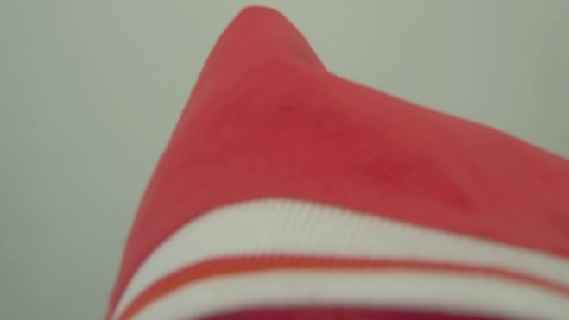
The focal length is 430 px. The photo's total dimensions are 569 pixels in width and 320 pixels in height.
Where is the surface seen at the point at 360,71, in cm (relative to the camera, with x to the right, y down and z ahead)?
(9.7, -11.3, 52.9)

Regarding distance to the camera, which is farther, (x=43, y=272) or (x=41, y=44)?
(x=43, y=272)

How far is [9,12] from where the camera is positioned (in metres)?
0.502

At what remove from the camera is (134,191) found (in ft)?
1.962

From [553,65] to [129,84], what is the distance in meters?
0.543

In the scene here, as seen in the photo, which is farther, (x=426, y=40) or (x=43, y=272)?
(x=43, y=272)

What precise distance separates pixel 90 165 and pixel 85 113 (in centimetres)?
7.5

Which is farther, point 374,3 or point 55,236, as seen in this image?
point 55,236

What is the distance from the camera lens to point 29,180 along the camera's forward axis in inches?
23.39

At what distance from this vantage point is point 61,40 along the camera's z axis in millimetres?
516

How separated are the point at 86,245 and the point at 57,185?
10.0 centimetres

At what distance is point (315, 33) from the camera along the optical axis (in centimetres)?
50.8

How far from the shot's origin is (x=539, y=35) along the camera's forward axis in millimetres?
511

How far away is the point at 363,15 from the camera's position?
50.0cm

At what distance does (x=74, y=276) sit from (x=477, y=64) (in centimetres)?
64.6

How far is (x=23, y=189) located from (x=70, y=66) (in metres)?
0.198

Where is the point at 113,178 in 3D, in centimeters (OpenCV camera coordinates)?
(-23.5, 2.5, 59.2)

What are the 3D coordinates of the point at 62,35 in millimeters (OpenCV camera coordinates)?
(-279, -156, 514)

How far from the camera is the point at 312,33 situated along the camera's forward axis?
0.508 meters

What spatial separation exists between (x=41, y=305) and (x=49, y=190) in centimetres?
20.3

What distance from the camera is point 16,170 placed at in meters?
0.588
